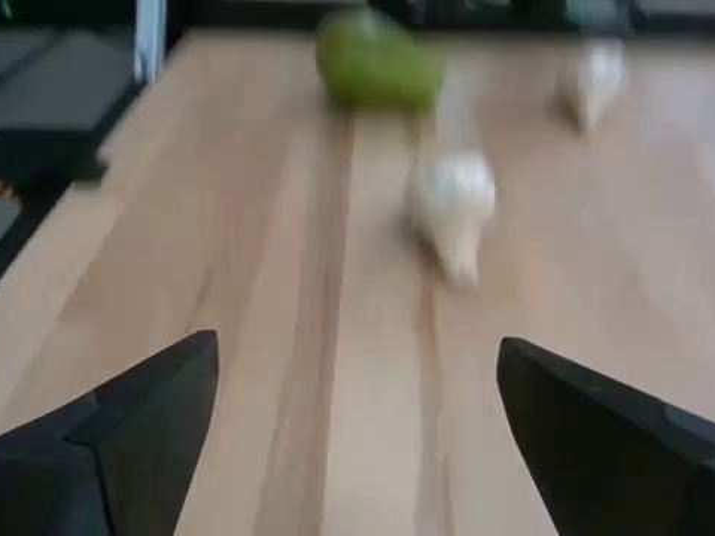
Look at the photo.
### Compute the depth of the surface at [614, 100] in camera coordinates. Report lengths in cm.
41.2 cm.

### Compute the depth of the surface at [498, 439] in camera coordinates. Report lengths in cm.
19.7 cm.

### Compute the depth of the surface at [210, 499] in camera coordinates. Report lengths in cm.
17.3 cm.

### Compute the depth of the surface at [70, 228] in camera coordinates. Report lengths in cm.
27.5 cm.

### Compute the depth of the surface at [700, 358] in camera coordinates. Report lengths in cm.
23.1 cm.

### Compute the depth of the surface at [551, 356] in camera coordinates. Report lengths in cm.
9.7 cm.

